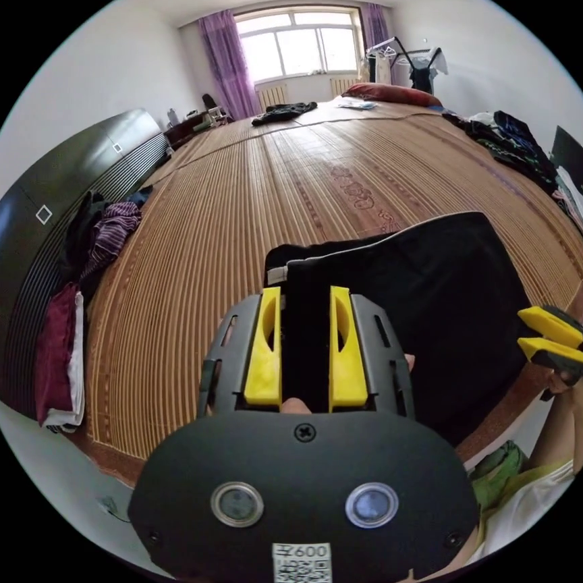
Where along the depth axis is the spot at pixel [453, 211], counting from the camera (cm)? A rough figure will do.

From the lens, the spot at pixel [453, 211] is about 35 centimeters away.

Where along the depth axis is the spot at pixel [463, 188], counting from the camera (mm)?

The camera sees the spot at pixel [463, 188] at a depth of 386 millimeters.

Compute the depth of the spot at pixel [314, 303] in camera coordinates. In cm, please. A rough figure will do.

The spot at pixel [314, 303] is at a depth of 25 centimeters.

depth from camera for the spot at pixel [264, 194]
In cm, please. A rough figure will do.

In camera coordinates, the spot at pixel [264, 194] has a depth of 51 centimeters.

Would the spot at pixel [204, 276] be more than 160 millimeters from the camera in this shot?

Yes

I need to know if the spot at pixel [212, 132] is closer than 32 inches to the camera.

No

